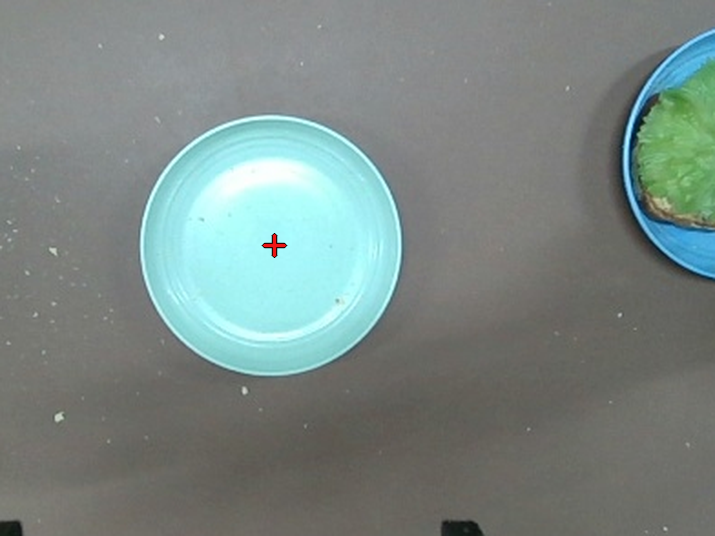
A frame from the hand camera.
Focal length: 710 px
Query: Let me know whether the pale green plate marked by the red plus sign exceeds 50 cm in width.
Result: No
